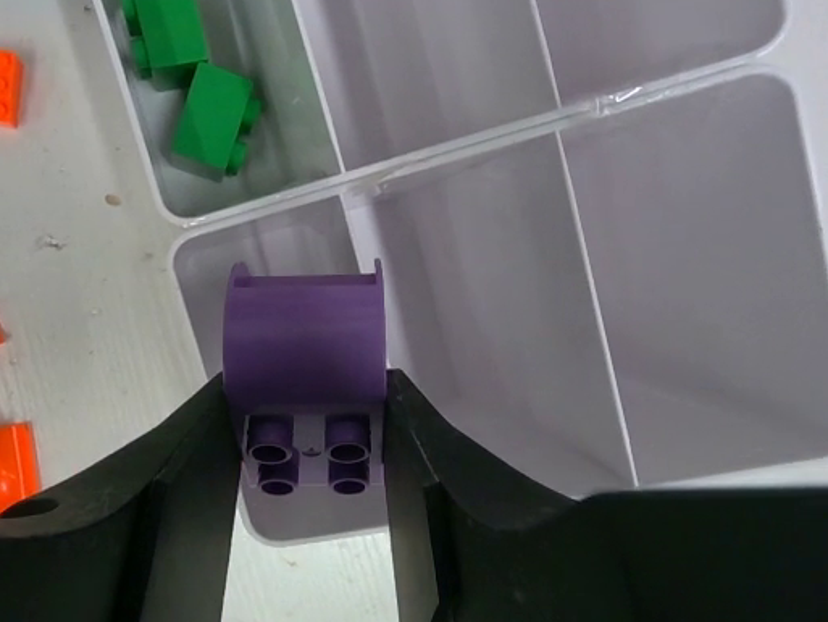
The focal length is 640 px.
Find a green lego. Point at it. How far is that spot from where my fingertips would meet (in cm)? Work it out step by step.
Where the fingertips would meet: pixel (313, 386), depth ≈ 14.9 cm
Green lego: pixel (158, 0), depth ≈ 20.6 cm
Ahead = object depth − fingertip depth = 20.6 − 14.9 = 5.7 cm
Right of the fingertips ≈ -5.2 cm
Down from the fingertips ≈ -11.8 cm
Distance = √(ahead² + right² + down²) = √(5.7² + (-5.2)² + (-11.8)²) = 14.1 cm
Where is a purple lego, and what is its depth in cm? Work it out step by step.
Pixel: (305, 338)
Edge pixels: (225, 378), (384, 378)
Size in the image = 384 − 225 = 159 px
Actual size ≈ 3.2 cm
Distance from the camera = focal length × actual size ÷ size in the image = 640 × 3.2 ÷ 159 = 12.9 cm
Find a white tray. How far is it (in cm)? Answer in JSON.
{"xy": [531, 109], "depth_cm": 16.2}
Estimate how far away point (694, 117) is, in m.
0.16
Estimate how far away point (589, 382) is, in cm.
17.0
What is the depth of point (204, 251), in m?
0.19
